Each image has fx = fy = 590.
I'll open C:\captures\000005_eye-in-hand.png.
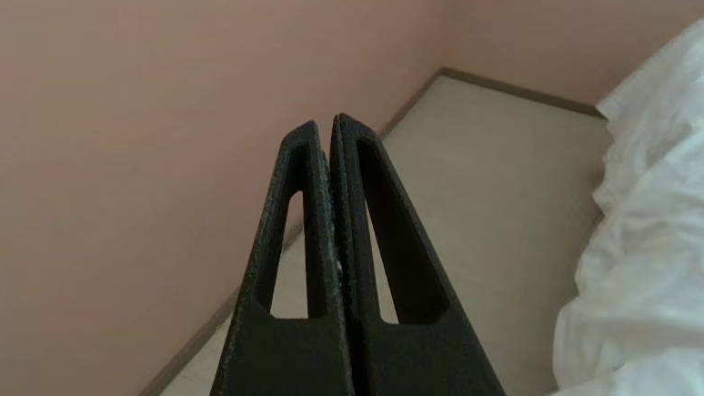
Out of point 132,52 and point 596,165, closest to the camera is point 132,52.
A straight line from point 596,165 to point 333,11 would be 129.6 centimeters long.
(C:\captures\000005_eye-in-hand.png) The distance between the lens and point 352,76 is 152.2 centimeters.
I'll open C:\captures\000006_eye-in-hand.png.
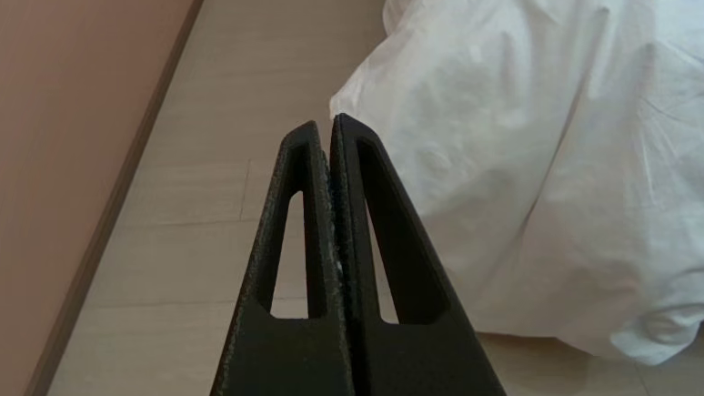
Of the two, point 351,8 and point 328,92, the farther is point 351,8.
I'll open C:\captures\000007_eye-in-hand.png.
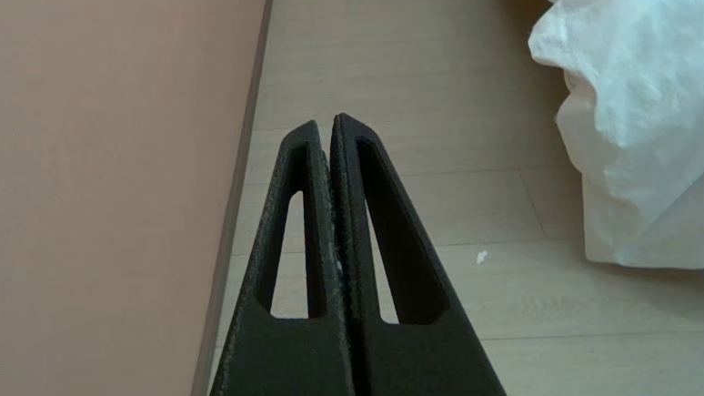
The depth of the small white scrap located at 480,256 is 103.8 centimeters.
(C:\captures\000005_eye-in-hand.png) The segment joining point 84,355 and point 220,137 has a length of 39.2 centimeters.
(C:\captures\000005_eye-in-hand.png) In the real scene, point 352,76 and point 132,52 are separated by 89.7 centimeters, point to point.
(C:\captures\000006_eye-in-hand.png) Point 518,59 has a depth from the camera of 60.7 centimeters.
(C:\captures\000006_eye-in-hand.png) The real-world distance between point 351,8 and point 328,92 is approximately 51.4 centimeters.
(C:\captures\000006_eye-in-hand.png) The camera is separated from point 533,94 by 61.2 centimeters.
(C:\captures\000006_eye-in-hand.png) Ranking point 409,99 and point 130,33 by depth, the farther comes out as point 130,33.
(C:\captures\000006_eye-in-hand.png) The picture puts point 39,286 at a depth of 88.4 centimeters.
